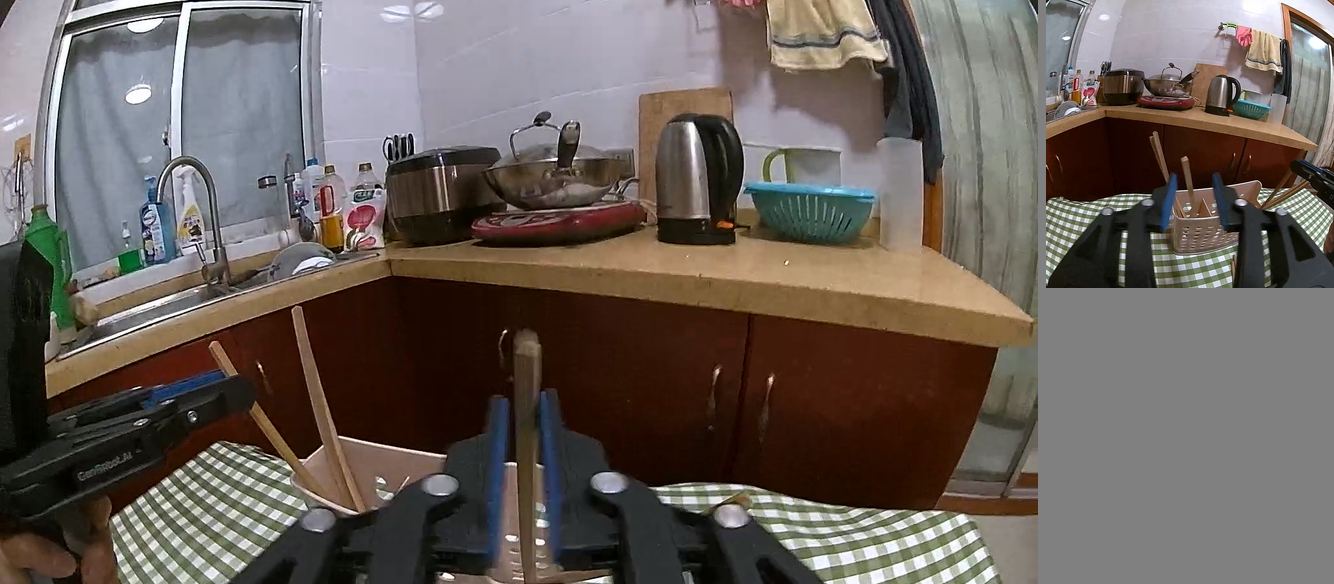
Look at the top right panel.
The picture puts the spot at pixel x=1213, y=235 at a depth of 7.8 in.
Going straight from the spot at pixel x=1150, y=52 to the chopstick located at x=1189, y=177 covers 49.1 in.
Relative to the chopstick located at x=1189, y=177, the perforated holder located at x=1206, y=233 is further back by 1.2 in.
